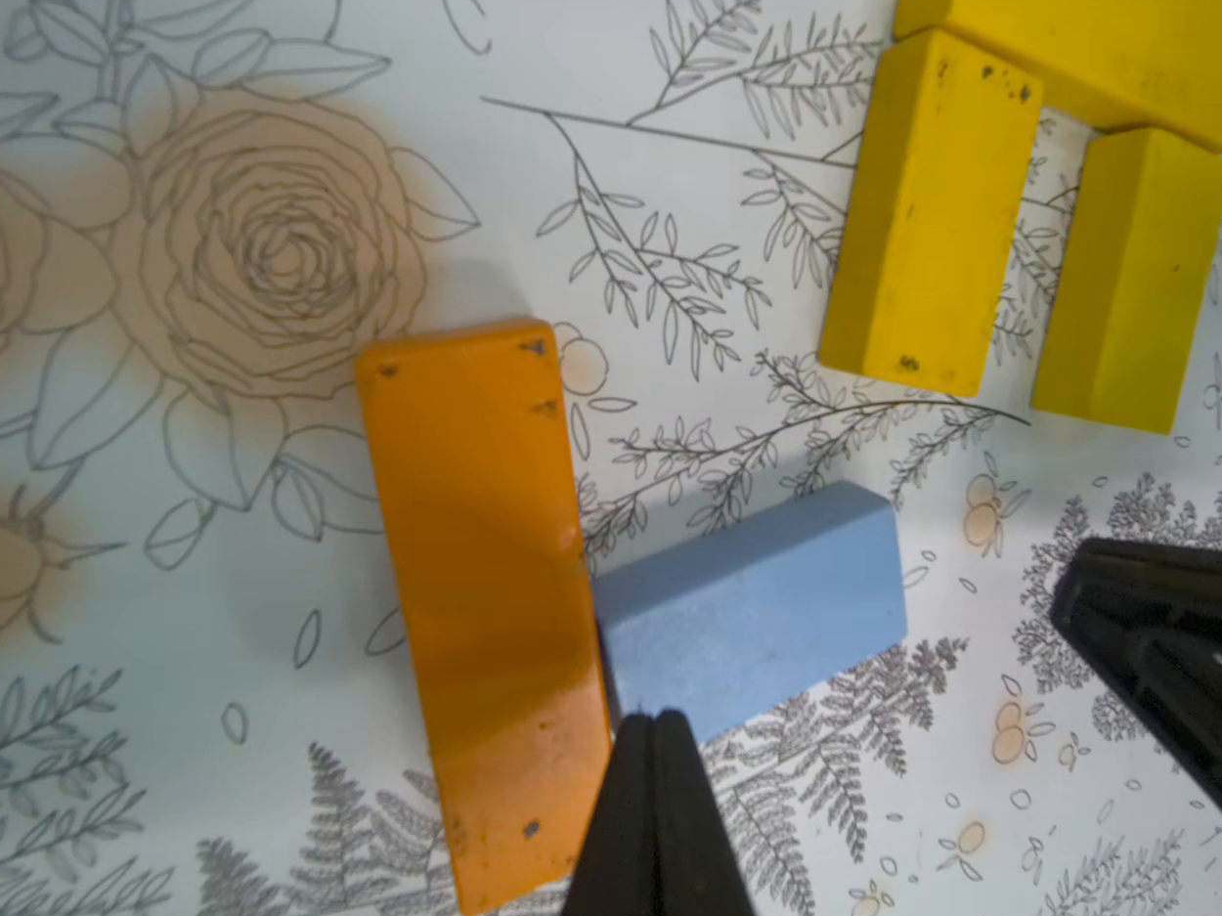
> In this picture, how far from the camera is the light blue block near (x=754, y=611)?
11.8 cm.
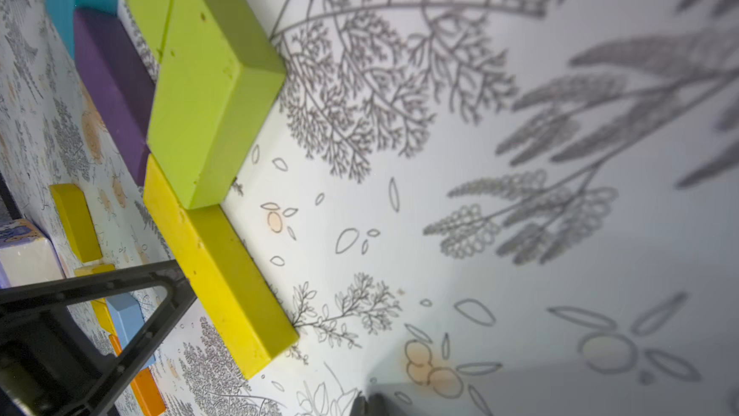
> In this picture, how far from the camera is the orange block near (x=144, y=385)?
28.0 cm.
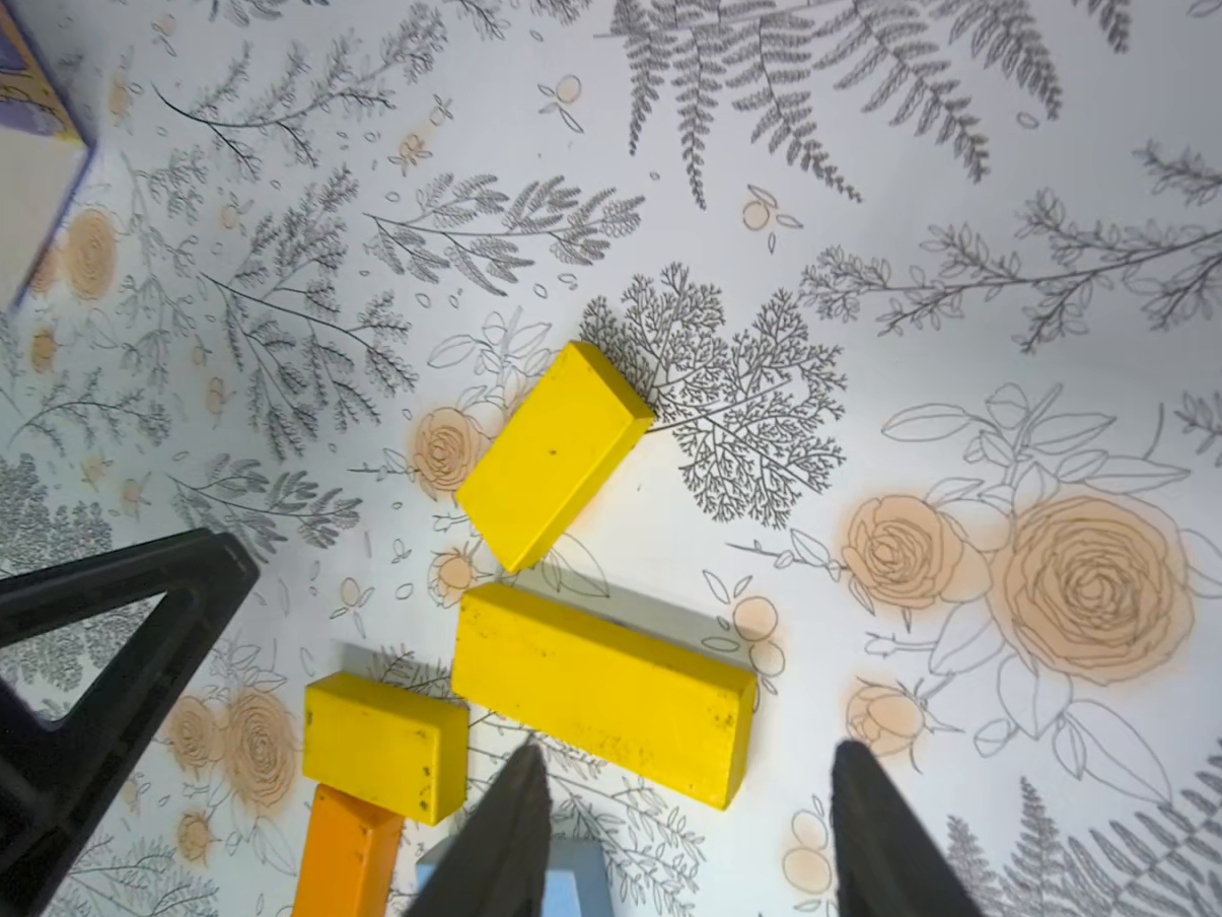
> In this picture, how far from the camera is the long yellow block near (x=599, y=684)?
18.4 cm.
